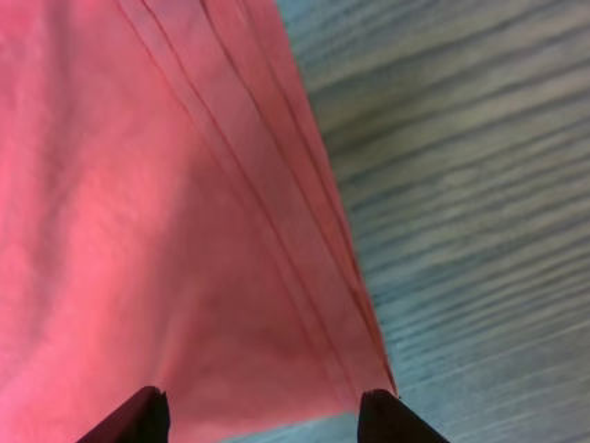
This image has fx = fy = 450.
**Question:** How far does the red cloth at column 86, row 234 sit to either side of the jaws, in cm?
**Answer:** 5.9cm left.

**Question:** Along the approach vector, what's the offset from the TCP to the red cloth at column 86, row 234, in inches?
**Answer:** 2.6in more.

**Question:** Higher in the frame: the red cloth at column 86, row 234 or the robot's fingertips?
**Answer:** The red cloth at column 86, row 234 is higher in the frame.

